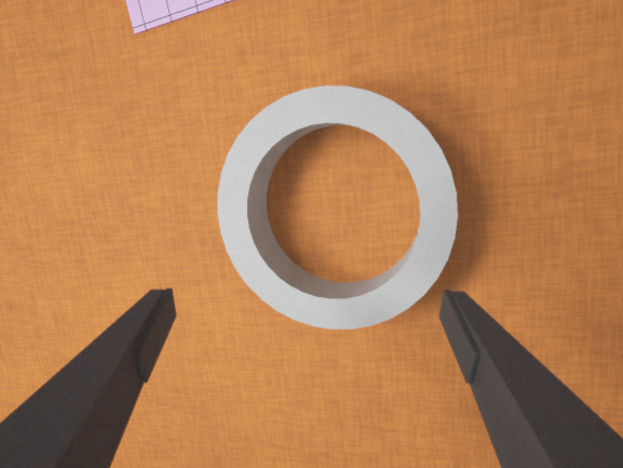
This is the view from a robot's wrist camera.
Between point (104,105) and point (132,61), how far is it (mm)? roughly 29 millimetres
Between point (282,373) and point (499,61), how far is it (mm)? roughly 183 millimetres
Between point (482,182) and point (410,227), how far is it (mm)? roughly 37 millimetres
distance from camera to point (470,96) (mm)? The camera is 187 millimetres from point (470,96).
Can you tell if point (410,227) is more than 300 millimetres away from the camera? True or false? False.
